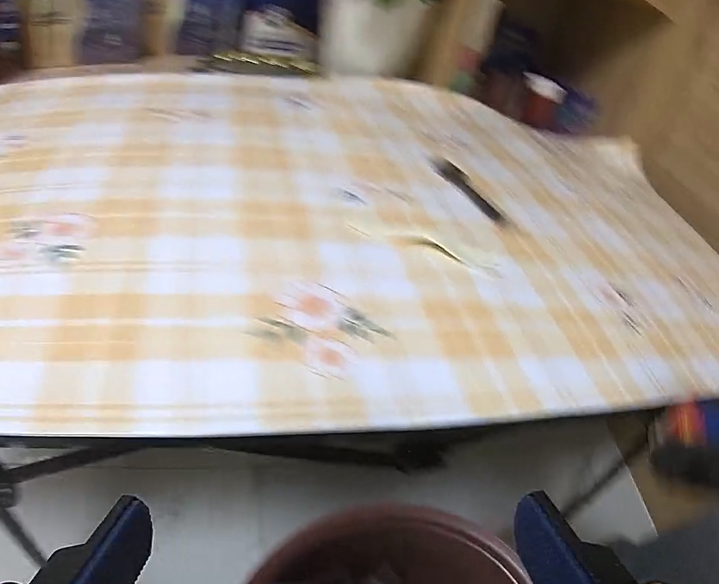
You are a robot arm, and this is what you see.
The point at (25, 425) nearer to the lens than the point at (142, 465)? yes
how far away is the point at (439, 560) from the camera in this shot Approximately 36.4 cm.
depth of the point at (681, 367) 33.2 cm.
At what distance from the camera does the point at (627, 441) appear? Somewhere near 91.4 cm.
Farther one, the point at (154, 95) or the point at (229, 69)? It would be the point at (229, 69).
